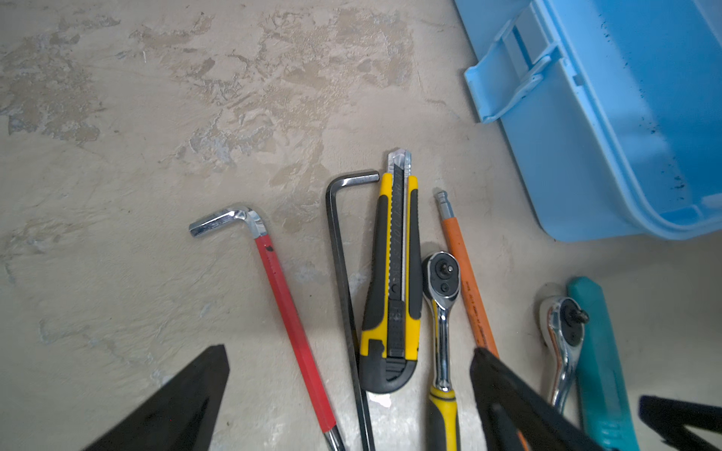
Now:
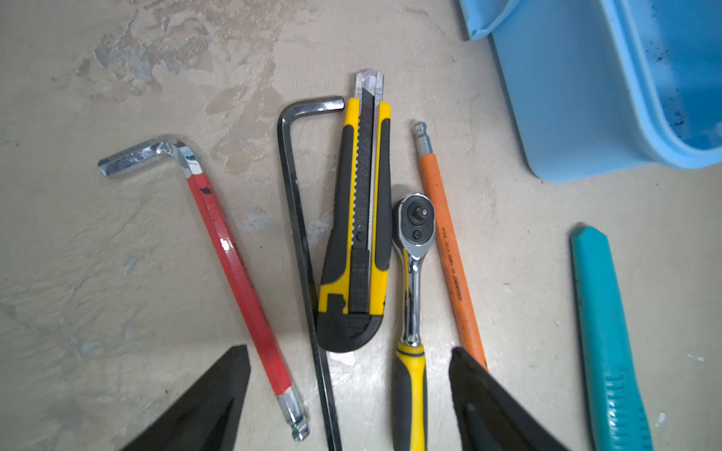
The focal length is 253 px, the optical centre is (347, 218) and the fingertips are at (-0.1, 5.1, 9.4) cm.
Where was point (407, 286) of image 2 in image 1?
[437, 334]
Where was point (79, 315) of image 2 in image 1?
[162, 351]
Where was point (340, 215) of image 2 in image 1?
[378, 270]
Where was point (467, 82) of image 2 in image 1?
[481, 156]
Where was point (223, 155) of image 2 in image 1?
[281, 218]
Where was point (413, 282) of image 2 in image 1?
[442, 330]
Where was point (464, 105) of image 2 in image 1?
[479, 175]
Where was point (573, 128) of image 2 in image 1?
[574, 198]
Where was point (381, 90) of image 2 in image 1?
[409, 165]
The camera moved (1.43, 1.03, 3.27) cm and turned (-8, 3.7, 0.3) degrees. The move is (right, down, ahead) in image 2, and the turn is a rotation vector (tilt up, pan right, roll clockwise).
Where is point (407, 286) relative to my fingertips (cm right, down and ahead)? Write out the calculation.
Same point in image 1: (437, 334)
Lens distortion: small
With the camera's turn undone = (437, 334) rotated by (8, -3.7, -0.3) degrees = (415, 291)
Disparity in x = 415 - 407 = 8 px, too small to triangulate
Depth by eye ≈ 15.3 cm
Right of the camera ≈ 3.7 cm
Down from the camera ≈ 3.9 cm
From the fingertips = (right, down, depth) - fingertips = (3.7, 3.9, 15.3) - (-0.1, 5.1, 9.4) = (3.8, -1.2, 5.9) cm
Between the fingers? no
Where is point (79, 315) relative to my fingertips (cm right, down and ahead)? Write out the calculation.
Same point in image 1: (162, 351)
Lens distortion: small
With the camera's turn undone = (162, 351) rotated by (8, -3.7, -0.3) degrees = (149, 315)
Disparity in x = 149 - 79 = 70 px
Pixels from centre = 149 - 347 = -198 px
Depth = (focal length * move right - pixels from centre * move ahead) / disparity = (253 * 1.43 - (-198) * 3.27) / 70 = (361.79 - (-647.46)) / 70 = 1009.25 / 70 = 14.4 cm
Right of the camera ≈ -15.3 cm
Down from the camera ≈ 5.2 cm
From the fingertips = (right, down, depth) - fingertips = (-15.3, 5.2, 14.4) - (-0.1, 5.1, 9.4) = (-15.2, 0.1, 5.0) cm
Between the fingers? no
